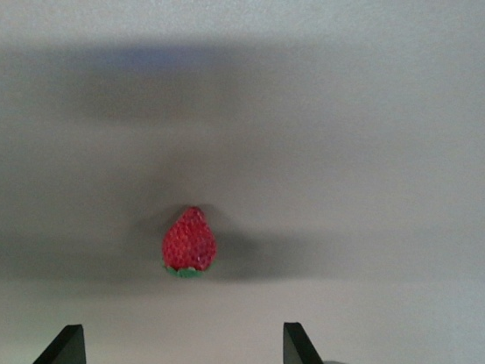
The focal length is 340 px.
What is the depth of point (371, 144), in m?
0.17
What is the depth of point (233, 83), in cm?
15.4
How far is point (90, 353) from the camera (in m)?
0.25
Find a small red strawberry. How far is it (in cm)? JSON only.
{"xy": [188, 245], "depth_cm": 17.1}
